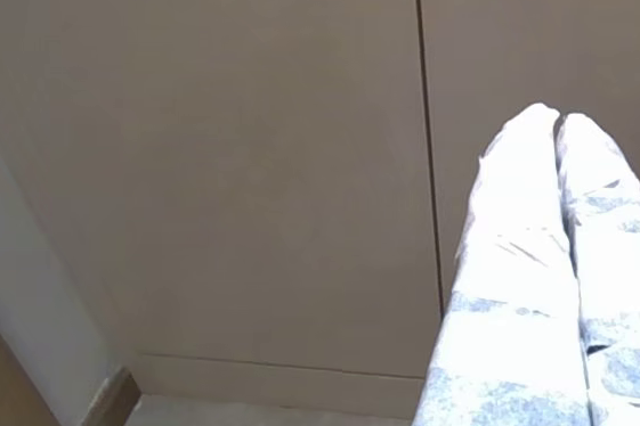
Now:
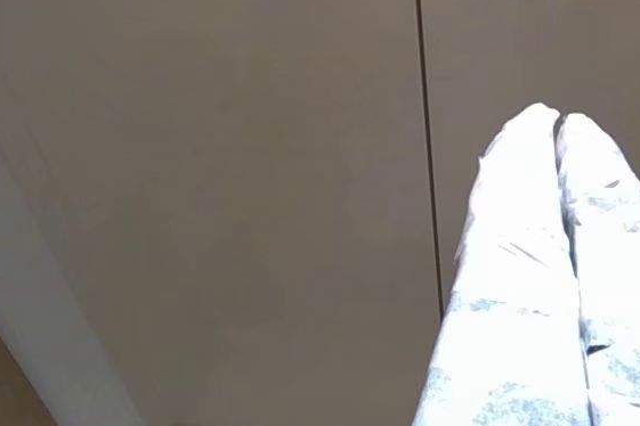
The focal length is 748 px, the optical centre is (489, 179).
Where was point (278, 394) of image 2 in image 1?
[255, 314]
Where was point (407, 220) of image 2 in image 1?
[395, 88]
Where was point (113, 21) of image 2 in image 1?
out of view
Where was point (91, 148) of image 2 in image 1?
[34, 4]
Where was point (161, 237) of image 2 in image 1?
[117, 118]
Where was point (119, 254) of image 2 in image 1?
[71, 142]
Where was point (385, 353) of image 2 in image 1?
[371, 261]
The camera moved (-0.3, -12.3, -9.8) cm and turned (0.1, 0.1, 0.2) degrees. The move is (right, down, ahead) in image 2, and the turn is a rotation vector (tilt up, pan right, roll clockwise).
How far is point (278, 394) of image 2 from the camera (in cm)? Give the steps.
Match in image 1: (255, 314)
Lens distortion: small
Corrected for the turn = (255, 314) rotated by (-0.1, -0.1, -0.2) degrees = (254, 316)
Shift in y = 316 - 394 = -78 px
Pixels from centre = 316 - 179 = 137 px
Depth = (focal length * move down - pixels from centre * move ahead) / shift = (748 * (-12.3) - 137 * (-9.8)) / (-78) = (-9200.4 - (-1342.6)) / (-78) = -7857.8 / (-78) = 100.7 cm
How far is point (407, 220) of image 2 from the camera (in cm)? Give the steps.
Match in image 1: (395, 88)
Lens distortion: small
Corrected for the turn = (395, 88) rotated by (-0.1, -0.1, -0.2) degrees = (393, 90)
Shift in y = 90 - 220 = -130 px
Pixels from centre = 90 - 179 = -89 px
Depth = (focal length * move down - pixels from centre * move ahead) / shift = (748 * (-12.3) - (-89) * (-9.8)) / (-130) = (-9200.4 - 872.2) / (-130) = -10072.6 / (-130) = 77.5 cm
